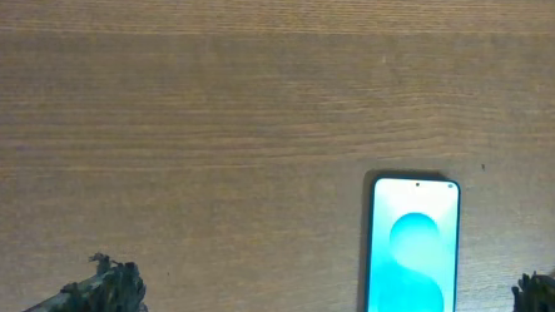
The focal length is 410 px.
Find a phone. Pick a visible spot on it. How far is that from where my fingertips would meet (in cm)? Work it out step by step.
Where the fingertips would meet: pixel (333, 293), depth ~ 9.5 cm
Phone: pixel (410, 300), depth ~ 32.7 cm
Forward = object depth - fingertip depth = 32.7 - 9.5 = 23.2 cm
Right of the fingertips ~ 5.9 cm
Down from the fingertips ~ 8.7 cm
Total distance = sqrt(forward**2 + right**2 + down**2) = sqrt(23.2**2 + 5.9**2 + 8.7**2) = 25.5 cm
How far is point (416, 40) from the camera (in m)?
0.353
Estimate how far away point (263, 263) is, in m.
0.316
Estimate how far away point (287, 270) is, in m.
0.319
